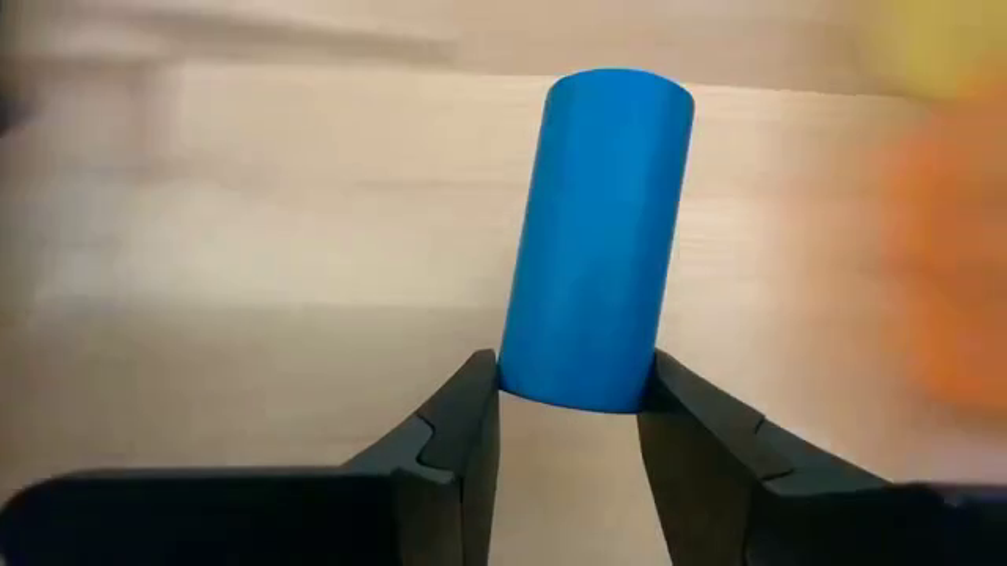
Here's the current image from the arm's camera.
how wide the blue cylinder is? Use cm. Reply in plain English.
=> The blue cylinder is approximately 2.8 centimeters in width.
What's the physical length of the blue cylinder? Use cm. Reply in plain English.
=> The longest side of the blue cylinder is approximately 6.3 centimeters.
